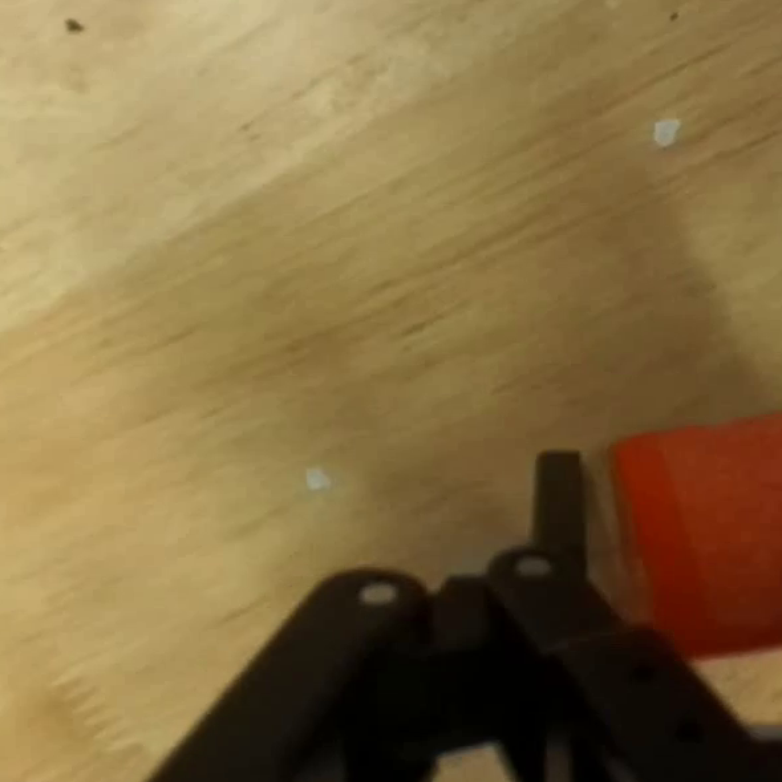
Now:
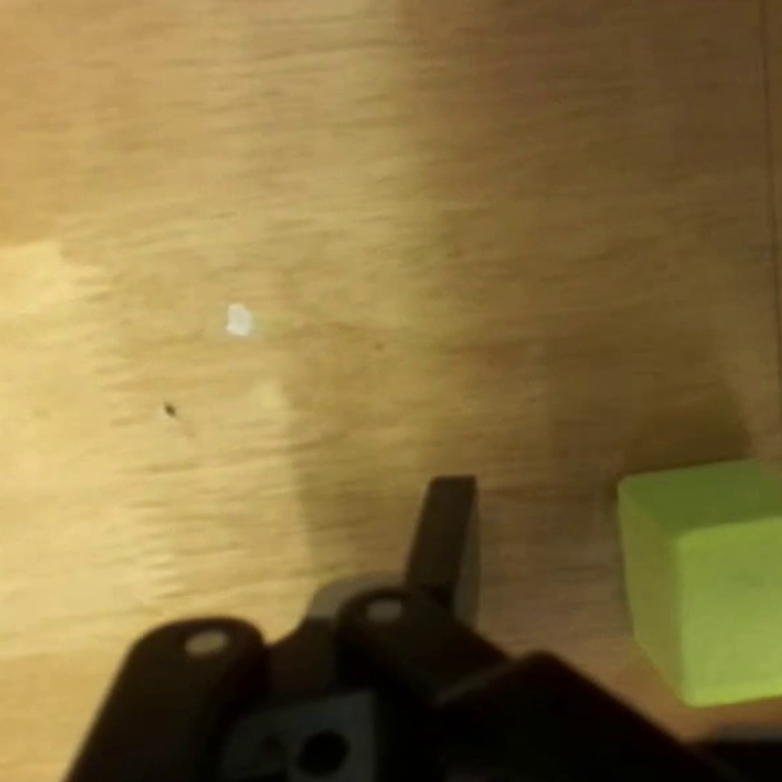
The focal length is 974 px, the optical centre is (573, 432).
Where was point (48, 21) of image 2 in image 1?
out of view
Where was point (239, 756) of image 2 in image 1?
on the gripper
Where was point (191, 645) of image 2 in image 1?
on the gripper
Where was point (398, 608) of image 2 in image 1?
on the gripper
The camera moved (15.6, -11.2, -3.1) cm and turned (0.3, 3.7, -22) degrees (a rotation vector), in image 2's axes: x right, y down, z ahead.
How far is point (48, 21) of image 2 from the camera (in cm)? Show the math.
In image 1: out of view, so can't triangulate
Depth ≈ 15.7 cm
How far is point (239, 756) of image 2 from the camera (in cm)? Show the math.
In image 1: it moves with the camera, so can't triangulate
Depth ≈ 9.9 cm
